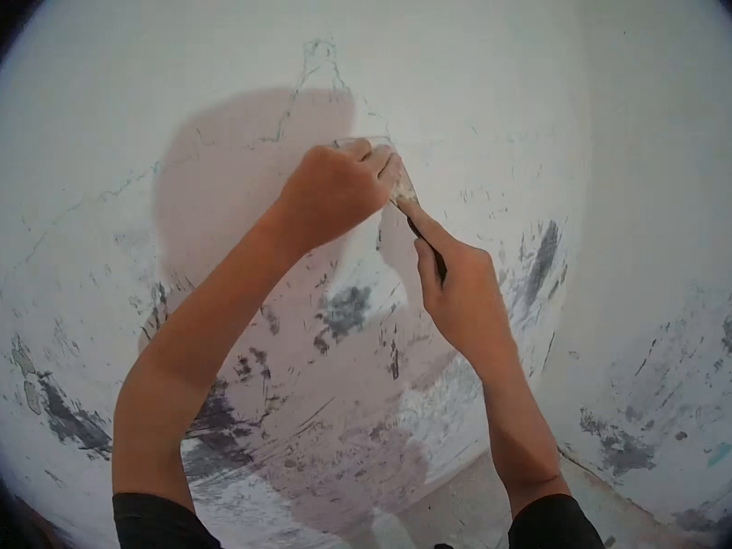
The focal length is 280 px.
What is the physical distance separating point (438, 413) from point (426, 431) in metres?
0.072

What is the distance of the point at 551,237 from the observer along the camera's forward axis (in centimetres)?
63.5

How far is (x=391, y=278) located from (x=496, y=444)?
0.884ft

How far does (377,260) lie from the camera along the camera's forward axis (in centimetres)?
38.5

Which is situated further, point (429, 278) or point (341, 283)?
point (341, 283)

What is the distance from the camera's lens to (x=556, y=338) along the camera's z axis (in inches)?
37.98

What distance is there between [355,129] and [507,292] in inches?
20.01

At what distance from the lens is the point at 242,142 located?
0.249 m

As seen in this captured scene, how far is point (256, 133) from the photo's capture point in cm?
25.2

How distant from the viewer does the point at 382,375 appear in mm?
487

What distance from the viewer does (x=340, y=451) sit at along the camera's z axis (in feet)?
1.738

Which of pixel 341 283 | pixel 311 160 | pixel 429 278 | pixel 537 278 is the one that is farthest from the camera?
pixel 537 278

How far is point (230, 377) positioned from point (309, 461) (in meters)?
0.299

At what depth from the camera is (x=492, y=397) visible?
0.753 ft

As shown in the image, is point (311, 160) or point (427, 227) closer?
point (311, 160)

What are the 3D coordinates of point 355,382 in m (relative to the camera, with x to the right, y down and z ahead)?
(-0.019, 0.186, 0.461)

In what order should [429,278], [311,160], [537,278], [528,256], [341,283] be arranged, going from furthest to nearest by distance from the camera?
[537,278] → [528,256] → [341,283] → [429,278] → [311,160]

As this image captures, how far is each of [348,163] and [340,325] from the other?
24.6cm

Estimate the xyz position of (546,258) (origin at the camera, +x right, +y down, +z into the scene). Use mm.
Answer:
(495, -45, 658)

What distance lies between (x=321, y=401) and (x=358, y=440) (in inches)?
7.45

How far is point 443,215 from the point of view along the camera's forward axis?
41.3 centimetres

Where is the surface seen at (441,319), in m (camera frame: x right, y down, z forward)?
(0.065, 0.039, 0.237)
